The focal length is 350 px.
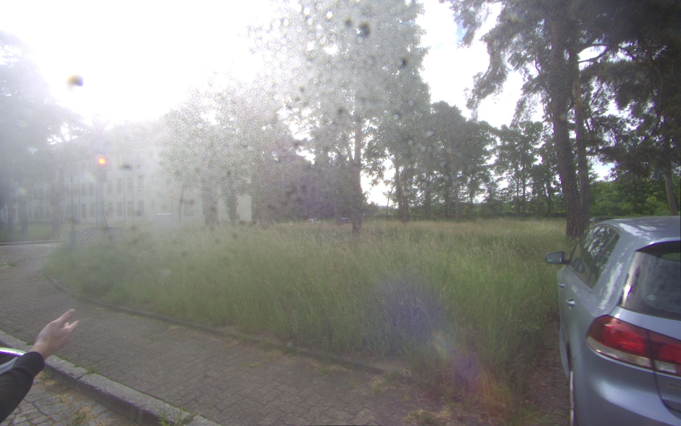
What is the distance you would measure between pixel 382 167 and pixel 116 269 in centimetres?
1682

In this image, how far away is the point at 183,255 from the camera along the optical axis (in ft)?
22.5

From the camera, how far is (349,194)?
74.3 feet

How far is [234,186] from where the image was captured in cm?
2752

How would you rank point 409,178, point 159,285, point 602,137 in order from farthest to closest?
point 409,178, point 602,137, point 159,285

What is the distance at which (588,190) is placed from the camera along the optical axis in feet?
61.8

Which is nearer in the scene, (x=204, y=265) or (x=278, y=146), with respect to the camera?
(x=204, y=265)

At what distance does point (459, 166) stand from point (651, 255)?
43920mm

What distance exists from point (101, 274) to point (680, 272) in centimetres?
799

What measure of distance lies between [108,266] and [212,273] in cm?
305

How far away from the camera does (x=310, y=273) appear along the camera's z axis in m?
4.87

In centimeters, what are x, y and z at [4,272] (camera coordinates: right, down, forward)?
(-980, 147, 1014)

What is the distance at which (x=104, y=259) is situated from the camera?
7.57 m

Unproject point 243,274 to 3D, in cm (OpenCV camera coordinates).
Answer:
(-140, 76, 499)

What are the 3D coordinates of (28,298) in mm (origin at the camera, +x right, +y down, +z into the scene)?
(-5910, 1428, 6592)

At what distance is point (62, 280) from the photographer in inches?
299

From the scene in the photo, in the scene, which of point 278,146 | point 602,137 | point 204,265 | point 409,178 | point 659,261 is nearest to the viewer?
point 659,261

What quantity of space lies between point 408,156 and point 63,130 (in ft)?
86.2

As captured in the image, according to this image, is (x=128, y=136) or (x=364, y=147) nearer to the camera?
(x=128, y=136)

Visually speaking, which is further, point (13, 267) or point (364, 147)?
point (364, 147)

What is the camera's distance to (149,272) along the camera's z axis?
21.2 feet

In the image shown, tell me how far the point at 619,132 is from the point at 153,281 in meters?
11.8

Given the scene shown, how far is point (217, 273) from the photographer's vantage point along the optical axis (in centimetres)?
546
